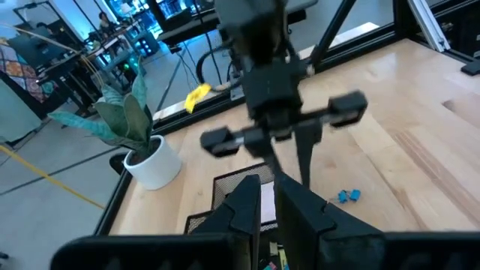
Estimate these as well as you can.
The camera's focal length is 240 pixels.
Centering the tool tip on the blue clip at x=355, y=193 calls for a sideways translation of 141 mm to the right.
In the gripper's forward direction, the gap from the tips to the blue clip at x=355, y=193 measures 182 mm.
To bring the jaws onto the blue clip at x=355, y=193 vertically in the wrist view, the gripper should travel 126 mm down.
